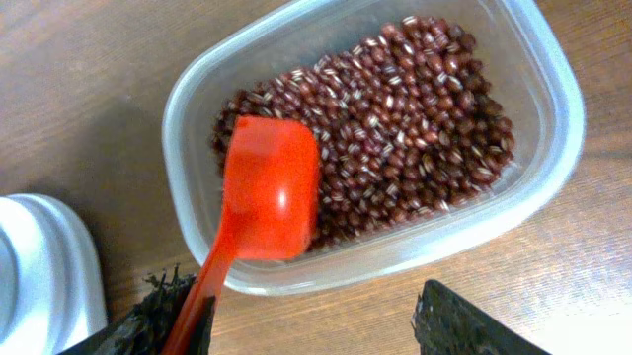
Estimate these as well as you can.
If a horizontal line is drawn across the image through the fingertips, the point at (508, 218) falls above it.
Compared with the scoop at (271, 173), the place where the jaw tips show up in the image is lower.
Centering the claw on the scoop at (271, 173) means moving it 2 centimeters to the left and 2 centimeters up.
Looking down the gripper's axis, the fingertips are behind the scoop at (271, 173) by 4 centimeters.
